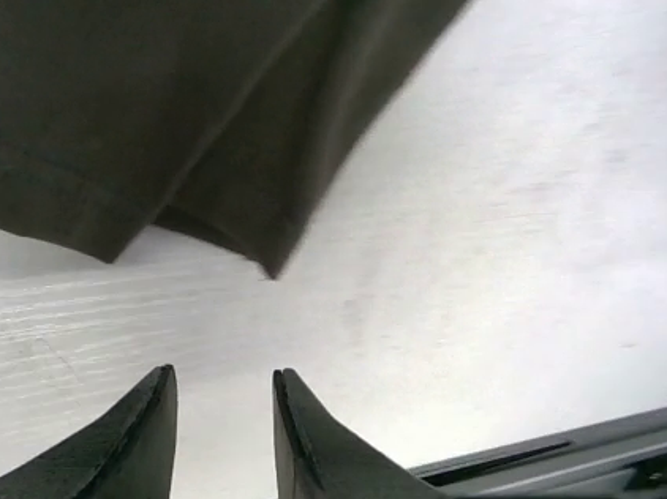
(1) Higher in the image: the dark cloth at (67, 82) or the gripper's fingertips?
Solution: In the image, the dark cloth at (67, 82) appears higher than the gripper's fingertips.
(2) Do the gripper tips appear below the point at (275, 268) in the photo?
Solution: Yes.
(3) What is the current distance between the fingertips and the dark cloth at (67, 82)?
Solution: The fingertips are 7.4 centimetres from the dark cloth at (67, 82).
